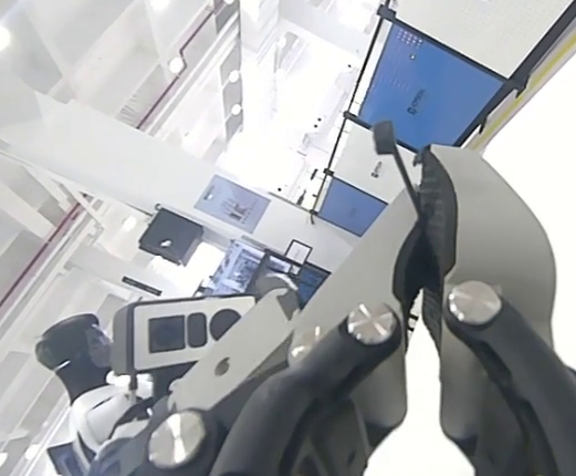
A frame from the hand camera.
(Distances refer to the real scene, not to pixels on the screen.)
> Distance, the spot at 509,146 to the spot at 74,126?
Approximately 5.76m.
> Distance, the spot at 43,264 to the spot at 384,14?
Approximately 5.58m.
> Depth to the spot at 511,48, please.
Approximately 2.60m.
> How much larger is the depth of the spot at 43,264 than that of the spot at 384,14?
Approximately 4.18m.
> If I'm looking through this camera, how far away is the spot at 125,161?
Approximately 5.77m.
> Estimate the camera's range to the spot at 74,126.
Approximately 5.77m.
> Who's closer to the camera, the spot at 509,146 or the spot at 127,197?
The spot at 509,146.
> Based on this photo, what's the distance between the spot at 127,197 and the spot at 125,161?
Approximately 0.38m.
